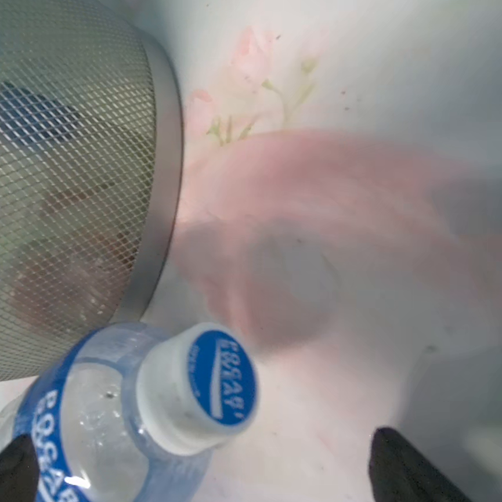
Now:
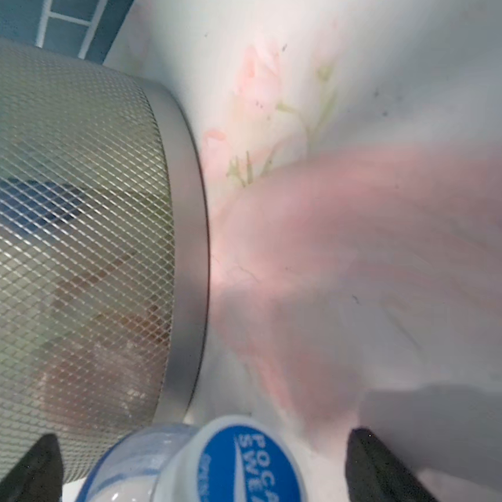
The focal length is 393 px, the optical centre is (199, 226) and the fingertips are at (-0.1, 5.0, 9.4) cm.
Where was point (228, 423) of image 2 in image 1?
[210, 328]
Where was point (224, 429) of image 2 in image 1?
[207, 331]
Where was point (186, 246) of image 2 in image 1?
[161, 186]
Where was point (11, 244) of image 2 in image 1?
[15, 148]
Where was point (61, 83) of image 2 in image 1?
[71, 12]
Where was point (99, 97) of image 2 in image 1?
[103, 35]
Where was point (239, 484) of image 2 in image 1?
[216, 372]
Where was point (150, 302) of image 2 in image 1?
[124, 227]
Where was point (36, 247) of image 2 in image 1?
[35, 156]
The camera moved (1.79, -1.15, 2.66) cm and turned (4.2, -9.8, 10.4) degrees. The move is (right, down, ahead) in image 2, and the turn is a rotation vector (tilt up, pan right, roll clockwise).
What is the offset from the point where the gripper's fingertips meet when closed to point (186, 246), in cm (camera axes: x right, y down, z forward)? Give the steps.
In image 1: (161, 186)
Lens distortion: small
Without the rotation = (161, 186) rotated by (-4.2, 9.8, -10.4) degrees = (224, 216)
Parallax in x = 224 - 186 = 38 px
Pixels from centre = 224 - 199 = 25 px
Depth = (focal length * move right - pixels from centre * move ahead) / parallax = (393 * 1.79 - 25 * 2.66) / 38 = (703.47 - 66.5) / 38 = 636.97 / 38 = 16.8 cm
Right of the camera = (x - centre x) * depth / focal length = (186 - 199) * 16.8 / 393 = -0.6 cm
Down from the camera = (y - centre y) * depth / focal length = (246 - 226) * 16.8 / 393 = 0.9 cm
Offset = (right, down, depth) - fingertips = (-0.6, 0.9, 16.8) - (-0.1, 5.0, 9.4) = (-0.5, -4.1, 7.4) cm
Between the fingers? no
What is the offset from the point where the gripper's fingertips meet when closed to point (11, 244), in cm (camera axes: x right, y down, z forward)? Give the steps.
In image 1: (15, 148)
Lens distortion: small
Without the rotation = (15, 148) rotated by (-4.2, 9.8, -10.4) degrees = (85, 207)
Parallax in x = 85 - 11 = 74 px
Pixels from centre = 85 - 199 = -114 px
Depth = (focal length * move right - pixels from centre * move ahead) / parallax = (393 * 1.79 - (-114) * 2.66) / 74 = (703.47 - (-303.24)) / 74 = 1006.71 / 74 = 13.6 cm
Right of the camera = (x - centre x) * depth / focal length = (11 - 199) * 13.6 / 393 = -6.5 cm
Down from the camera = (y - centre y) * depth / focal length = (244 - 226) * 13.6 / 393 = 0.6 cm
Offset = (right, down, depth) - fingertips = (-6.5, 0.6, 13.6) - (-0.1, 5.0, 9.4) = (-6.4, -4.4, 4.2) cm
Between the fingers? no
